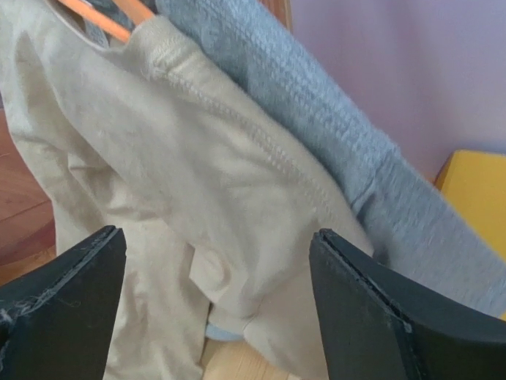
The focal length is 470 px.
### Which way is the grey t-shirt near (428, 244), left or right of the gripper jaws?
right

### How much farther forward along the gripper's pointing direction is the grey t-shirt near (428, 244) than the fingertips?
roughly 2.7 centimeters

